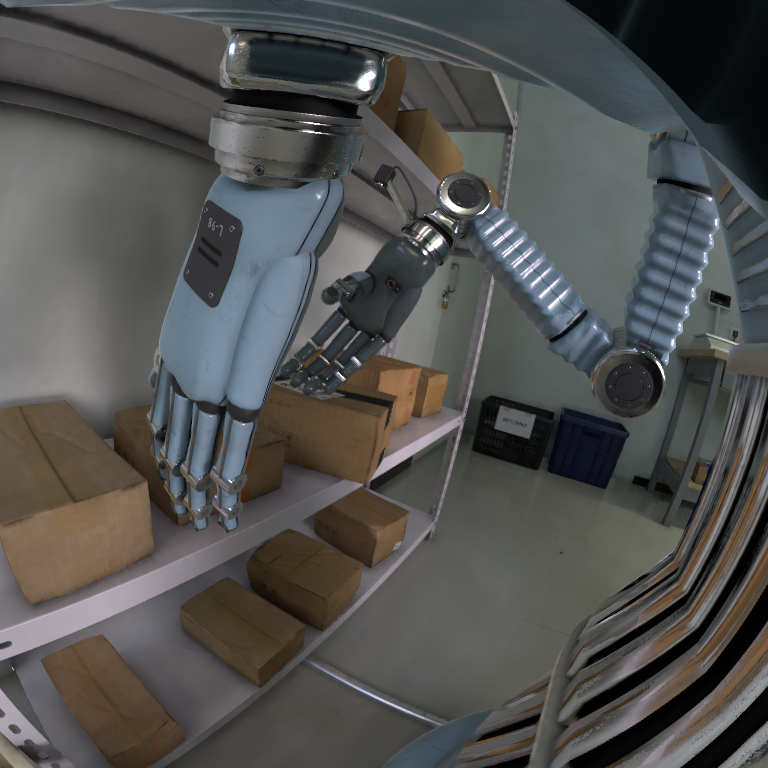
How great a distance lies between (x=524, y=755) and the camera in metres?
0.149

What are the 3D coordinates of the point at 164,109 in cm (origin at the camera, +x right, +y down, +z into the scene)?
(-29.5, -36.9, 33.7)

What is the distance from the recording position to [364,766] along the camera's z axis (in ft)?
1.248

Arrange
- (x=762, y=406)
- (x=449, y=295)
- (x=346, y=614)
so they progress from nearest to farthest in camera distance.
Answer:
1. (x=762, y=406)
2. (x=346, y=614)
3. (x=449, y=295)

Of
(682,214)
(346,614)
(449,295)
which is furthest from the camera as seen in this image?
(449,295)

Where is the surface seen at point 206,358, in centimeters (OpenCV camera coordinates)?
(-7.9, -1.1, 15.2)

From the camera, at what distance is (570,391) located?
2.124 meters

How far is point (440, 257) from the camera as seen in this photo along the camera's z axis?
408 mm

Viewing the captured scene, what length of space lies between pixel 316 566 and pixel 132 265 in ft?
2.121

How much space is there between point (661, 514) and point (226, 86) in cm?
226.6

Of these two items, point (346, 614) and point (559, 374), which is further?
point (559, 374)

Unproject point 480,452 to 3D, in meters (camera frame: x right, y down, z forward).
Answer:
(0.572, 0.406, 2.112)

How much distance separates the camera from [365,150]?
1.542 feet

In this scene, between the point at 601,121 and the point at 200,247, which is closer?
the point at 200,247

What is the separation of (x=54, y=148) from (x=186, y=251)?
290 millimetres

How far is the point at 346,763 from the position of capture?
0.382m

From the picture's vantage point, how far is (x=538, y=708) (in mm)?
188

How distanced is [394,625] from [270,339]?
2.809 ft

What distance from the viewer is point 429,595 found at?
88.3 centimetres

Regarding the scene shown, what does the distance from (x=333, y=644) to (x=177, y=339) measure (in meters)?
0.779

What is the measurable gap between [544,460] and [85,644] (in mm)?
2362

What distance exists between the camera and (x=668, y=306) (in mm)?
298

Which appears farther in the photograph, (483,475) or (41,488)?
(483,475)
